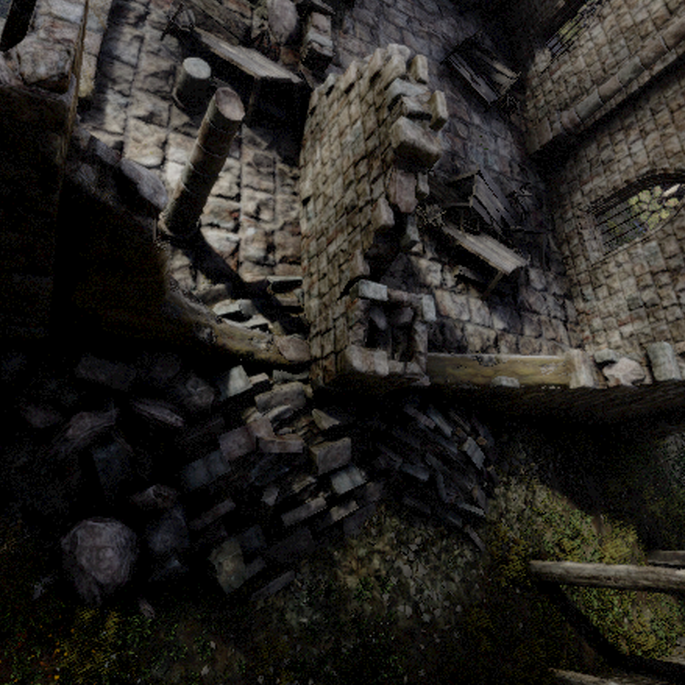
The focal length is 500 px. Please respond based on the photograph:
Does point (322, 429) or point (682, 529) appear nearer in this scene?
point (322, 429)

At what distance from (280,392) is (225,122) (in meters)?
4.31

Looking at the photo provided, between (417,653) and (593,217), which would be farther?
(593,217)

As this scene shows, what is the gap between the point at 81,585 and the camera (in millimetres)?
6434

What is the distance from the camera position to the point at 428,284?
13.0m

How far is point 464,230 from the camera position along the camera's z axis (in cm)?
1372

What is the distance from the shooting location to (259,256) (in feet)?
34.9

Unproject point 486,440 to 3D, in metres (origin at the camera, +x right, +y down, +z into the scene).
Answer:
(3.13, 2.17, 11.16)

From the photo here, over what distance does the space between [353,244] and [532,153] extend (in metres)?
11.7

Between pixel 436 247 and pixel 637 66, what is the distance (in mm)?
8280

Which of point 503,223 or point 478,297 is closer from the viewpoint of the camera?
point 478,297

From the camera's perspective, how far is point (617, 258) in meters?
15.1

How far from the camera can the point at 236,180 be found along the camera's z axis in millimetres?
11125

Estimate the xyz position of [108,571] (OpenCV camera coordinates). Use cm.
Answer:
(-316, 308, 653)

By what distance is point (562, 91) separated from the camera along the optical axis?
59.3 ft

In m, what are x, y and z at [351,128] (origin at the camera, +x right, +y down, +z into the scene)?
(0.16, -4.21, 9.90)

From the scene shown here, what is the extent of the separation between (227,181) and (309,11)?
21.0 ft

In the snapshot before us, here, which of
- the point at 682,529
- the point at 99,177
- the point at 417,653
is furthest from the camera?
the point at 682,529

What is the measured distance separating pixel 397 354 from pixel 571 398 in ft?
18.1

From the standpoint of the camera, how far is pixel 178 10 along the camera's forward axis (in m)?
10.8

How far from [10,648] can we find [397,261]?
10503 mm

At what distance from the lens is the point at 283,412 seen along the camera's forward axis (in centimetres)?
846

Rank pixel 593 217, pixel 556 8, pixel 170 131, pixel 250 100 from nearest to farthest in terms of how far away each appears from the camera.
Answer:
pixel 170 131 < pixel 250 100 < pixel 593 217 < pixel 556 8
